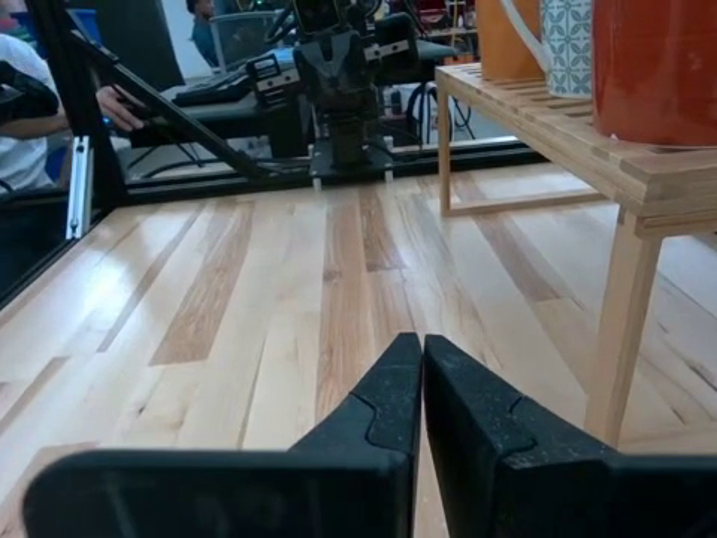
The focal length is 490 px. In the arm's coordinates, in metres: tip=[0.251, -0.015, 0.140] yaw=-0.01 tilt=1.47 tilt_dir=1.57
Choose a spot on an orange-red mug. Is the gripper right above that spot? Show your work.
Orange-red mug: at (704, 62)
Going straight down, the gripper lands: below the image
Error right in the image ≈ 0.119 m
Error up in the image ≈ 0.113 m
Image right, in the arm's axes = (cos(yaw), sin(yaw)) = (cos(-0.01), sin(-0.01)) = (1.000, -0.010)
Image up, in the arm's axes = (-sin(yaw), cos(yaw)) = (0.010, 1.000)
Move = error right × image right + error up × image up = 0.119 × (1.000, -0.010) + 0.113 × (0.010, 1.000) = (0.120, 0.112) m
Target = tip + move = (0.251, -0.015) + (0.120, 0.112) = (0.371, 0.097) m
Distance to move = √(0.120² + 0.112²) = 0.164 m
Lined up (within 0.02 m)? 0.164 ≥ 0.02, so no
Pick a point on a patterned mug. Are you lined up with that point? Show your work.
Patterned mug: at (560, 51)
Going straight down, the gripper lands: below the image
Error right in the image ≈ 0.109 m
Error up in the image ≈ 0.249 m
Image right, in the arm's axes = (cos(yaw), sin(yaw)) = (cos(-0.01), sin(-0.01)) = (1.000, -0.010)
Image up, in the arm's axes = (-sin(yaw), cos(yaw)) = (0.010, 1.000)
Move = error right × image right + error up × image up = 0.109 × (1.000, -0.010) + 0.249 × (0.010, 1.000) = (0.111, 0.248) m
Target = tip + move = (0.251, -0.015) + (0.111, 0.248) = (0.362, 0.233) m
Distance to move = √(0.111² + 0.248²) = 0.272 m
Lined up (within 0.02 m)? 0.272 ≥ 0.02, so no
